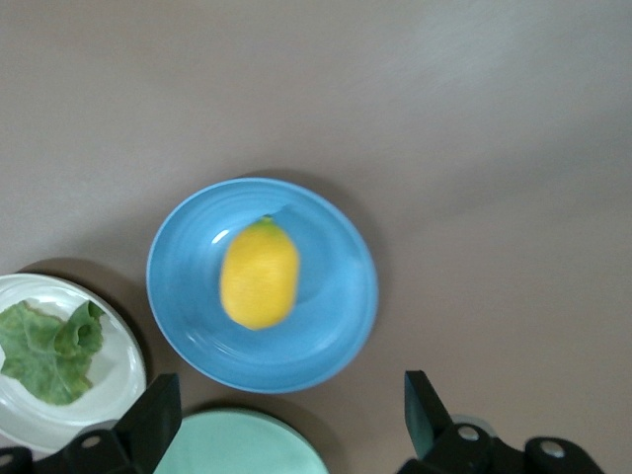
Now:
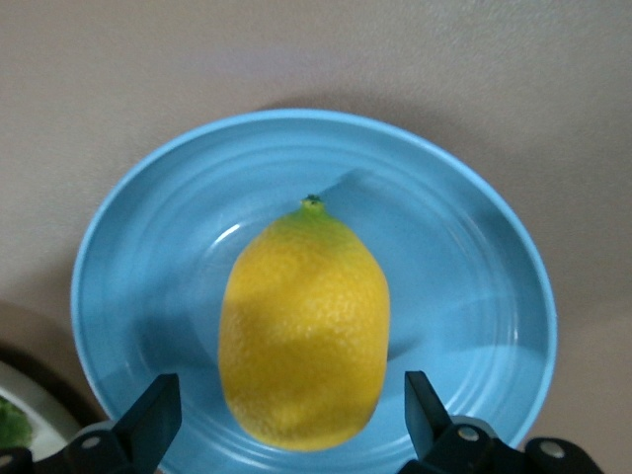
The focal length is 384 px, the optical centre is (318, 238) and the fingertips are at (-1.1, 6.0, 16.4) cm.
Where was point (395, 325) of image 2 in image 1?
[306, 282]
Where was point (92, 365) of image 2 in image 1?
[154, 300]
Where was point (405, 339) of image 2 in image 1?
[311, 291]
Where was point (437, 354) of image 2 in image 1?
[325, 299]
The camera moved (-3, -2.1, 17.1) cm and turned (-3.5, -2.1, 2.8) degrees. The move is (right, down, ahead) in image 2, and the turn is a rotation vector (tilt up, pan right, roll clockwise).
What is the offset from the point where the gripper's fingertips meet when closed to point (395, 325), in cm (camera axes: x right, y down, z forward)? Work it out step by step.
In image 1: (306, 282)
Lens distortion: small
Without the rotation = (306, 282) rotated by (3.5, 2.1, -2.8) degrees = (322, 259)
Disparity in x = 322 − 395 = -73 px
Pixels from centre = 322 − 318 = 4 px
Depth = (focal length × move right − pixels from centre × move ahead) ÷ disparity = (384 × (-3) − 4 × 17.1) ÷ (-73) = (-1152 − 68.4) ÷ (-73) = -1220.4 ÷ (-73) = 16.7 cm
Right of the camera = (x − centre x) × depth ÷ focal length = (395 − 318) × 16.7 ÷ 384 = 3.3 cm
Down from the camera = (y − centre y) × depth ÷ focal length = (325 − 238) × 16.7 ÷ 384 = 3.8 cm
From the fingertips = (right, down, depth) − fingertips = (3.3, 3.8, 16.7) − (-1.1, 6.0, 16.4) = (4.4, -2.2, 0.3) cm
Between the fingers? no
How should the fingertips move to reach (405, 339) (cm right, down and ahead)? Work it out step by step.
In image 1: (311, 291)
Lens distortion: small
Without the rotation = (311, 291) rotated by (3.5, 2.1, -2.8) degrees = (327, 267)
Disparity in x = 327 − 405 = -78 px
Pixels from centre = 327 − 318 = 9 px
Depth = (focal length × move right − pixels from centre × move ahead) ÷ disparity = (384 × (-3) − 9 × 17.1) ÷ (-78) = (-1152 − 153.9) ÷ (-78) = -1305.9 ÷ (-78) = 16.7 cm
Right of the camera = (x − centre x) × depth ÷ focal length = (405 − 318) × 16.7 ÷ 384 = 3.8 cm
Down from the camera = (y − centre y) × depth ÷ focal length = (339 − 238) × 16.7 ÷ 384 = 4.4 cm
From the fingertips = (right, down, depth) − fingertips = (3.8, 4.4, 16.7) − (-1.1, 6.0, 16.4) = (4.9, -1.6, 0.3) cm
Between the fingers? maybe
